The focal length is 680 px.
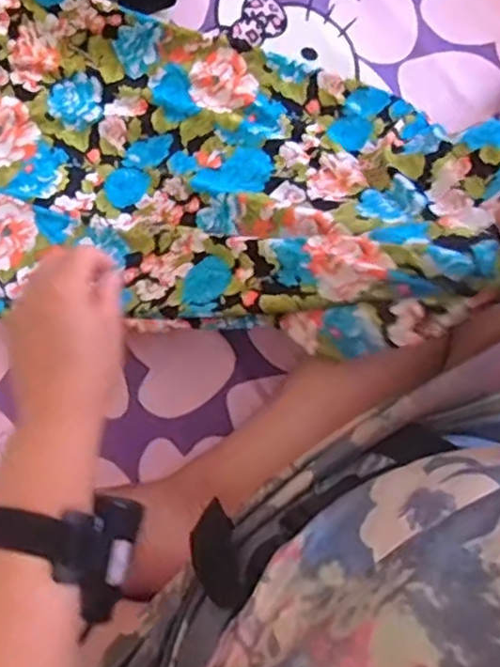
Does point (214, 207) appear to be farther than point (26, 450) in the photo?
Yes

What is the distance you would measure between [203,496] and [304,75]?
1.295 ft

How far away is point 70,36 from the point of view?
1.985 ft

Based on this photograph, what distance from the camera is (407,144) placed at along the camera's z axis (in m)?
0.590

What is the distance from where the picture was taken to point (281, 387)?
0.614m

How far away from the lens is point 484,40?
2.154 ft

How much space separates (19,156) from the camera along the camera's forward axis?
23.36 inches

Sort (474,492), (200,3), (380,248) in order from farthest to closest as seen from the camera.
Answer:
(200,3), (380,248), (474,492)

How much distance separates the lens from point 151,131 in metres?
0.622

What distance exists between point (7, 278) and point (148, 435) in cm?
18.2

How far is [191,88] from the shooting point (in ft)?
2.073

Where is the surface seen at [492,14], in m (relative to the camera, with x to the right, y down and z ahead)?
(0.237, -0.315, 0.660)

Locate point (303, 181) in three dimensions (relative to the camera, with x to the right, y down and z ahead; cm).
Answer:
(4.4, -13.0, 57.2)

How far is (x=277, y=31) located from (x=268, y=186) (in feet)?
0.606

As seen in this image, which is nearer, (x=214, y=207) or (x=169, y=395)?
(x=214, y=207)

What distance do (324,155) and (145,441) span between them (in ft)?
0.967

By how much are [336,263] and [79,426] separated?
0.644ft

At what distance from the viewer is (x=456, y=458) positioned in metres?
0.388

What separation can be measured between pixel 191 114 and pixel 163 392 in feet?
0.885

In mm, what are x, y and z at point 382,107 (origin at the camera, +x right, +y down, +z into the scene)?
(123, -213, 630)

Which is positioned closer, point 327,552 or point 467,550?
point 467,550

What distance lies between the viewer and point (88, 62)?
0.619 metres

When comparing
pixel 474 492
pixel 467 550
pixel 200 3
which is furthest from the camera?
pixel 200 3
